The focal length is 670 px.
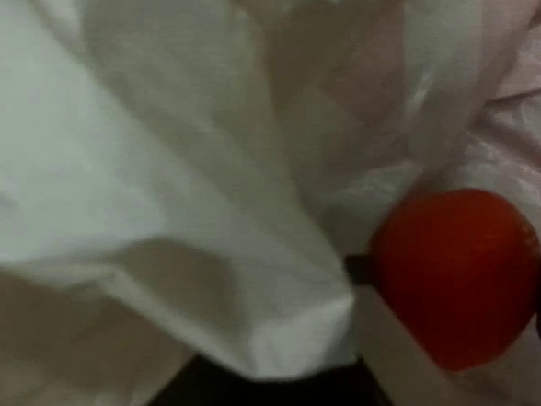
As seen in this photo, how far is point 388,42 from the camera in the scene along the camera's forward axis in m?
0.17

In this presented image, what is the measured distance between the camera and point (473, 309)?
14.4 centimetres

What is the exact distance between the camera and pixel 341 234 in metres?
0.19

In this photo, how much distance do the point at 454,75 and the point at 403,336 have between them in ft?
0.27

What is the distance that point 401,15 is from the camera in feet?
0.56

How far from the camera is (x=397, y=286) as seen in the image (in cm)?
14.7

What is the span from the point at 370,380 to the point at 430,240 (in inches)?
2.18

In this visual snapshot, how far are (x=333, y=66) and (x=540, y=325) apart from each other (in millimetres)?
84

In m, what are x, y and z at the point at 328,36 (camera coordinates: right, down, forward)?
(0.015, -0.042, 0.169)

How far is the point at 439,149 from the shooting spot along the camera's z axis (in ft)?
0.59

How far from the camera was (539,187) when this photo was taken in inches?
7.29

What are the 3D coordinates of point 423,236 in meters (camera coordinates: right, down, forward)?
(0.034, 0.007, 0.149)

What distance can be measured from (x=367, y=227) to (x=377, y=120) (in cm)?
3.0

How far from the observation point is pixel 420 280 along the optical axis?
145 mm

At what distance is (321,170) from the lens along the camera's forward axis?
0.595 ft

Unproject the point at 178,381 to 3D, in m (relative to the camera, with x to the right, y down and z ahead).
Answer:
(-0.014, 0.028, 0.107)

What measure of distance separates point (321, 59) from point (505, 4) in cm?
5.1

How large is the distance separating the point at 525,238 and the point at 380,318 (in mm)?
45
